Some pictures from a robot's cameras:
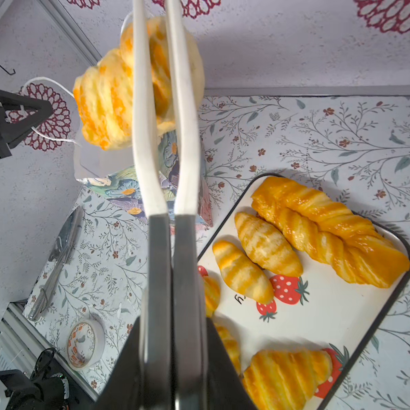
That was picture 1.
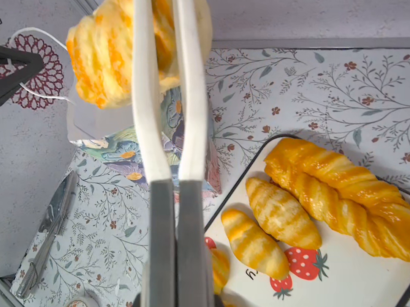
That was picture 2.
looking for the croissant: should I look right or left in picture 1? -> right
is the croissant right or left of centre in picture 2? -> right
